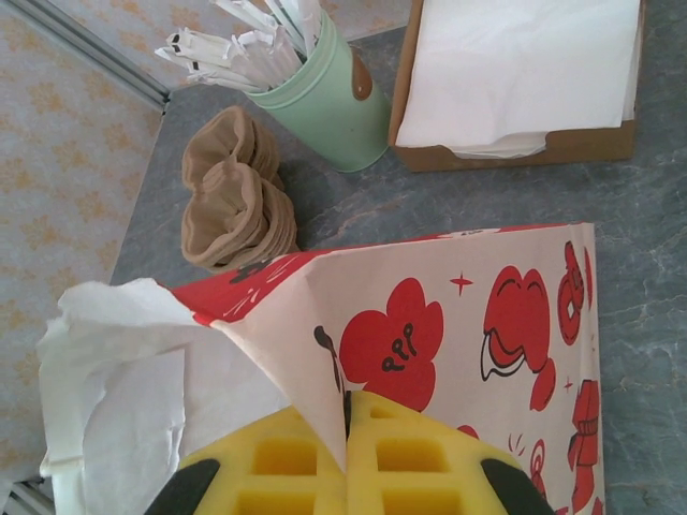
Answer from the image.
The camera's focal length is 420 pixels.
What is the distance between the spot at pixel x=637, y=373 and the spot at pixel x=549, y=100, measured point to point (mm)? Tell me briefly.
Estimated: 226 millimeters.

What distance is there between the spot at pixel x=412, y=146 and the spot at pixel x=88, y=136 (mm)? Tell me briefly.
The distance is about 638 millimeters.

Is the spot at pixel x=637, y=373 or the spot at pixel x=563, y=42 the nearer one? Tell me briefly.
the spot at pixel x=637, y=373

